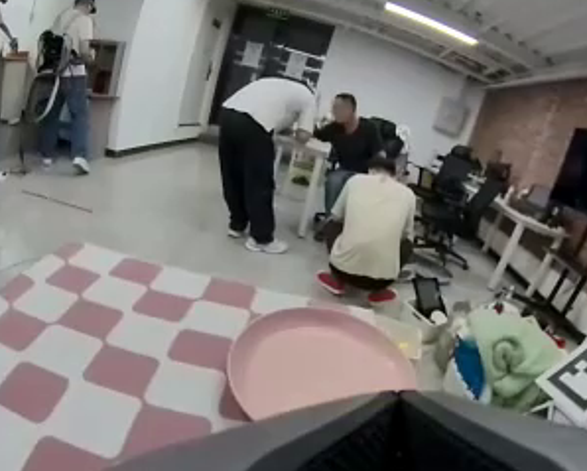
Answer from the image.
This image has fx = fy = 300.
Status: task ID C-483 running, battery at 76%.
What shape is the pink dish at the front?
The pink dish is round.
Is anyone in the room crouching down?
Yes, a person in a pale shirt is crouching near the table.
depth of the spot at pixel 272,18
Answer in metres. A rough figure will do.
Approx. 4.8 meters
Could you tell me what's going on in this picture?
Several people are standing, sitting or crouching in an office-like room, with a pink round dish on a checkered surface in the foreground.
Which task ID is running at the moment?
C-483
